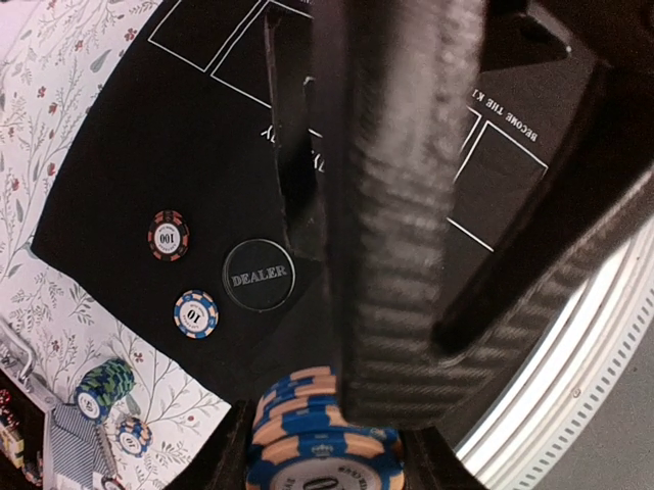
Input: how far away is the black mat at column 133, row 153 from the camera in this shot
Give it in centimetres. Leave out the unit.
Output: 28.2
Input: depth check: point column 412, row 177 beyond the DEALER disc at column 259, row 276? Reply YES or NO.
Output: NO
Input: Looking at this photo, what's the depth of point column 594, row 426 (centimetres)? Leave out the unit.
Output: 26.7
